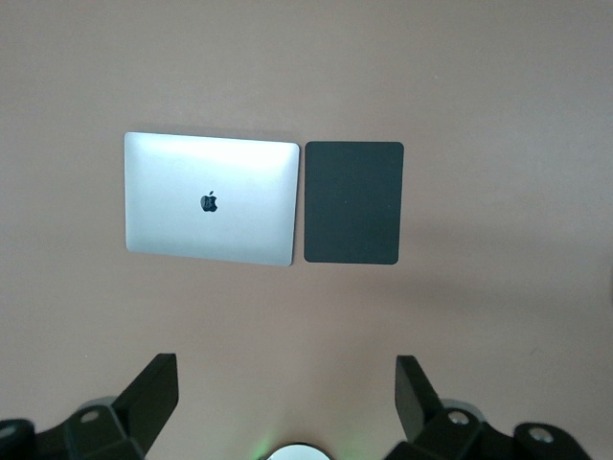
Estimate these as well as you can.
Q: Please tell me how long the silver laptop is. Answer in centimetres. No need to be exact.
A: End to end, the silver laptop spans about 30 centimetres.
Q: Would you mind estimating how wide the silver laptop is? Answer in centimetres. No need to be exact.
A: The span of the silver laptop from edge to edge is 21 centimetres.
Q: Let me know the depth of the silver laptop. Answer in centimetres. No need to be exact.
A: The silver laptop has a depth from the camera of 64 centimetres.
